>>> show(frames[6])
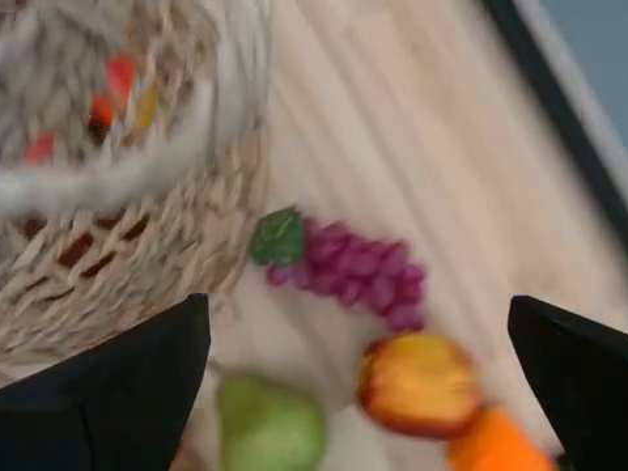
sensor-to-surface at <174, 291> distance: 34.1 centimetres
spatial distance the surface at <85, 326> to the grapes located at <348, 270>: 21.8 centimetres
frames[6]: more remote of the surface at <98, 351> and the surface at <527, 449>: The surface at <527, 449>
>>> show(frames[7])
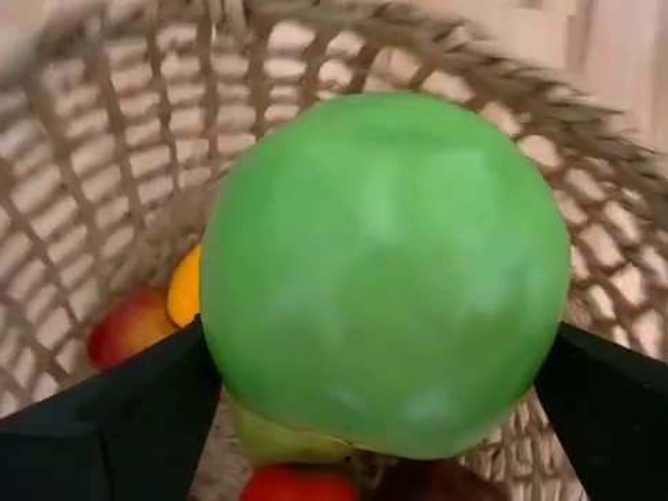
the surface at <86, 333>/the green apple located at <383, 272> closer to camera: The green apple located at <383, 272>
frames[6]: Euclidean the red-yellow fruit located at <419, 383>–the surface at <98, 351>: 24.9 centimetres
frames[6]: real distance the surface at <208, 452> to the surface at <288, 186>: 23.0 centimetres
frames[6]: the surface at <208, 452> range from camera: 35.1 centimetres
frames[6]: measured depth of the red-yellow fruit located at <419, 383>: 28.2 centimetres
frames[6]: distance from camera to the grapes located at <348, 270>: 30.7 centimetres
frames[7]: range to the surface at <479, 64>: 15.3 centimetres
